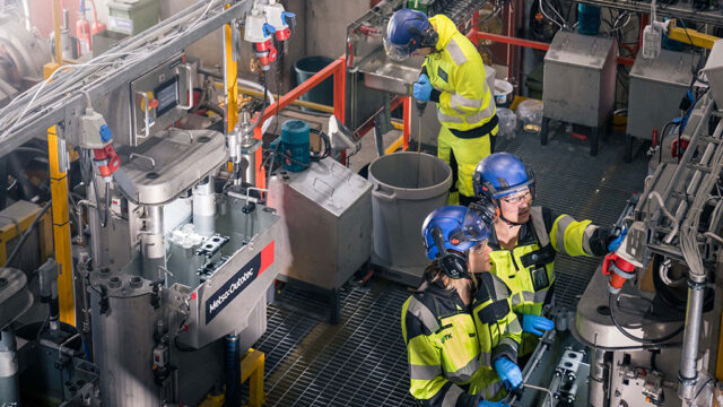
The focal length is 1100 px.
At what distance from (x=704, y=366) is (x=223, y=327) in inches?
107

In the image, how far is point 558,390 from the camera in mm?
5066

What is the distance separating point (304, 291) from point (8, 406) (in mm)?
2915

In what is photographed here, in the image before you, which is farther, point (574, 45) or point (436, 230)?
point (574, 45)

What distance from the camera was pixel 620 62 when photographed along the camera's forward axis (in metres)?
10.0

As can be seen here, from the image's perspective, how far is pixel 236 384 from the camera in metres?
6.57

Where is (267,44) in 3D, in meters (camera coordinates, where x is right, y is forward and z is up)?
(-0.56, 6.55, 0.94)

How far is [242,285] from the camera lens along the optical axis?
245 inches

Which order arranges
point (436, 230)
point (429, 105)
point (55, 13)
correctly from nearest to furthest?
point (436, 230)
point (55, 13)
point (429, 105)

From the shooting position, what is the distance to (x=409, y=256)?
809 cm

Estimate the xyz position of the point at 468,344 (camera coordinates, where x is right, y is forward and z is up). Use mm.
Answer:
(535, 5531, -704)

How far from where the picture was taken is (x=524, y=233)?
604 centimetres

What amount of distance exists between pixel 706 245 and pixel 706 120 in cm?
102

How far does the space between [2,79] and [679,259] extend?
727 centimetres

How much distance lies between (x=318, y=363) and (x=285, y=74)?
5.73 m

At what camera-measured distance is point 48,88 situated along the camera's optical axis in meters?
5.21

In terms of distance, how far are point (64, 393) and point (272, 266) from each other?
1.44 meters

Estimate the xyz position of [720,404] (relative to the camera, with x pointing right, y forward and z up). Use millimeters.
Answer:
(1442, 4441, -806)

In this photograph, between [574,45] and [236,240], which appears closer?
[236,240]

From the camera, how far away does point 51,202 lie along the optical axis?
6406 millimetres

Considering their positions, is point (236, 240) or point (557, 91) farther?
point (557, 91)

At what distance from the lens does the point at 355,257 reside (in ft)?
25.5

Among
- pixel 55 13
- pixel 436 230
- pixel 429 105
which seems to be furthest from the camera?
pixel 429 105
